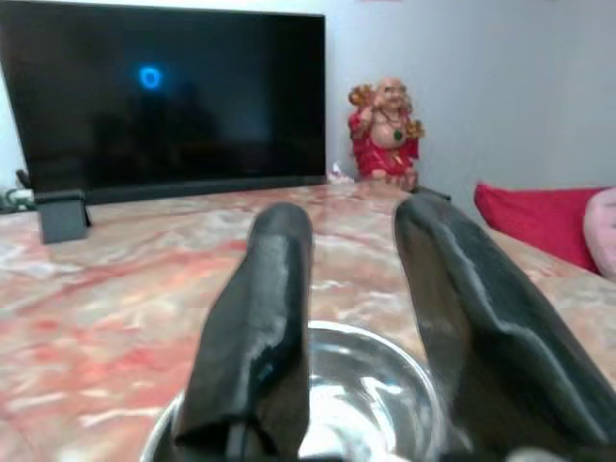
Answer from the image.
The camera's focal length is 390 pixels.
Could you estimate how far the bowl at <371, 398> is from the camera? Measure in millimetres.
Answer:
256 mm
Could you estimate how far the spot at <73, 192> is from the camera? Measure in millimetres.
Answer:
668 mm
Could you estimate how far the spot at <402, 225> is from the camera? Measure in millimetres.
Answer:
95 mm
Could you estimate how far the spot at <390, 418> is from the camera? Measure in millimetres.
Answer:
241 mm
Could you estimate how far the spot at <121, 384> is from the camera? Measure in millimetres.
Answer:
312 mm
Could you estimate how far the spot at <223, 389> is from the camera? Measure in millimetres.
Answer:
60 mm
